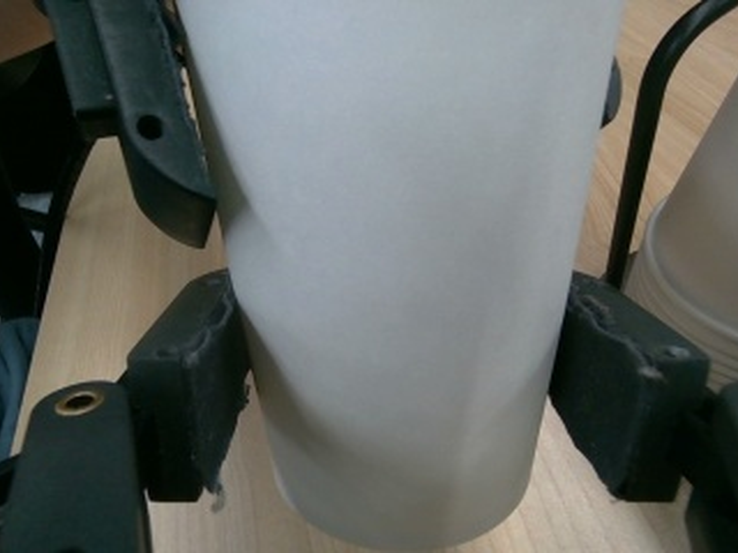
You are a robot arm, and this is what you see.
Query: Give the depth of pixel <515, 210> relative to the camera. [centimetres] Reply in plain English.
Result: The camera sees pixel <515, 210> at a depth of 6.3 cm.
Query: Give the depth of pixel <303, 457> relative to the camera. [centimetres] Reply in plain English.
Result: The camera sees pixel <303, 457> at a depth of 8.8 cm.
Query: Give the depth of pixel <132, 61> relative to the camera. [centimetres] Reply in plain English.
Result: The camera sees pixel <132, 61> at a depth of 8.3 cm.
